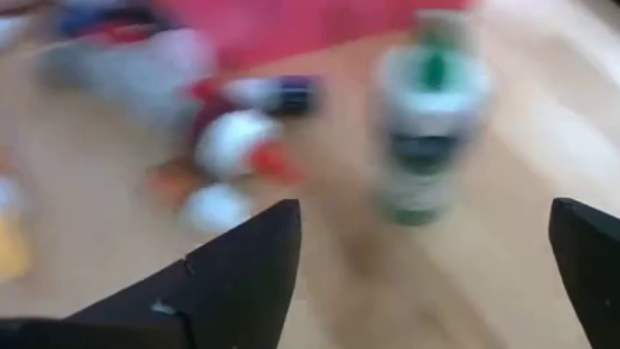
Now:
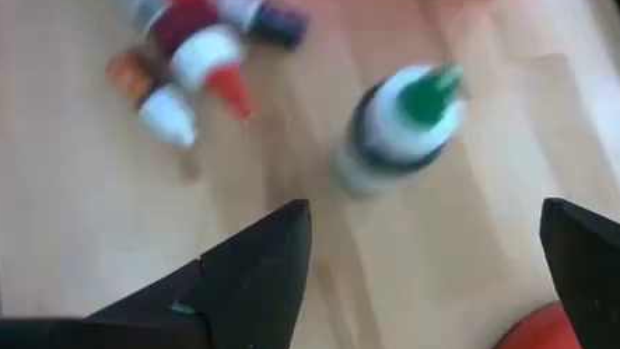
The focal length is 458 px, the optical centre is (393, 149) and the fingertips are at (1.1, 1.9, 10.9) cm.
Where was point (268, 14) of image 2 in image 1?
[282, 87]
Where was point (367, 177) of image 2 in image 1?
[419, 188]
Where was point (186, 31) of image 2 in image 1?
[204, 124]
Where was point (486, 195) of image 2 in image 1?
[554, 178]
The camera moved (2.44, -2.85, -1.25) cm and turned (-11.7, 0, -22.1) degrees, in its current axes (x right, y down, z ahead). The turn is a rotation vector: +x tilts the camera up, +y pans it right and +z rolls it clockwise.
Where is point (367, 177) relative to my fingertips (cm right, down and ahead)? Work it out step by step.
Same point in image 1: (419, 188)
Lens distortion: small
Corrected for the turn = (419, 188) rotated by (11.7, 0, 22.1) degrees = (420, 103)
Parallax in y = 103 - 177 = -74 px
Pixels from centre = 103 - 149 = -46 px
Depth = (focal length · move down - pixels from centre · move ahead) / parallax = (458 · (-2.85) - (-46) · (-1.25)) / (-74) = (-1305.3 - 57.5) / (-74) = -1362.8 / (-74) = 18.4 cm
Right of the camera = (x - centre x) · depth / focal length = (367 - 393) · 18.4 / 458 = -1.0 cm
Down from the camera = (y - centre y) · depth / focal length = (177 - 149) · 18.4 / 458 = 1.1 cm
From the fingertips = (right, down, depth) - fingertips = (-1.0, 1.1, 18.4) - (1.1, 1.9, 10.9) = (-2.1, -0.8, 7.5) cm
Would closing now pinch that exact spot? no
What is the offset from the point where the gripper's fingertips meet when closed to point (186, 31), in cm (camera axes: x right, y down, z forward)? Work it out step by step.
Same point in image 1: (204, 124)
Lens distortion: small
Corrected for the turn = (204, 124) rotated by (11.7, 0, 22.1) degrees = (238, -44)
Parallax in y = -44 - 31 = -75 px
Pixels from centre = -44 - 149 = -193 px
Depth = (focal length · move down - pixels from centre · move ahead) / parallax = (458 · (-2.85) - (-193) · (-1.25)) / (-75) = (-1305.3 - 241.25) / (-75) = -1546.55 / (-75) = 20.6 cm
Right of the camera = (x - centre x) · depth / focal length = (186 - 393) · 20.6 / 458 = -9.3 cm
Down from the camera = (y - centre y) · depth / focal length = (31 - 149) · 20.6 / 458 = -5.3 cm
From the fingertips = (right, down, depth) - fingertips = (-9.3, -5.3, 20.6) - (1.1, 1.9, 10.9) = (-10.4, -7.2, 9.7) cm
Would closing now pinch that exact spot? no
